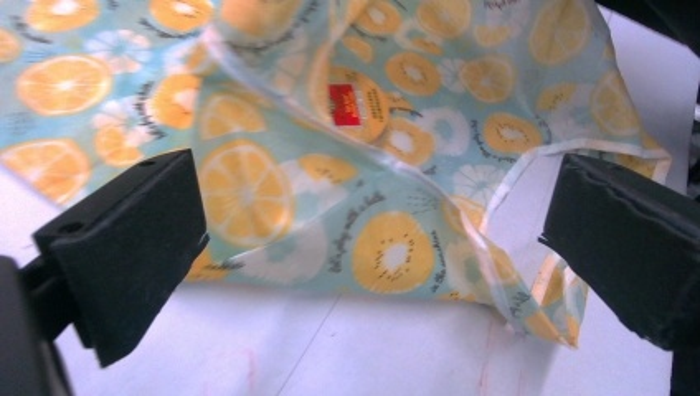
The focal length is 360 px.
Give the depth of pixel 146,94 relative to the camera. Measure in centimetres.

24.3

Camera distance of pixel 439,278? Measure in centimetres.

19.5

What's the camera depth reading for pixel 492,80? Measure in centimetres.

31.1

When you look at this photo, can you tell me which of the two, pixel 76,174 or pixel 339,71, is positioned farther away from the camera that took it?

pixel 339,71

If I'm looking through this camera, how far away is pixel 385,93? Measure in centimetres.

28.6

Estimate the camera's range to pixel 159,22. Measure in centimetres.

27.3

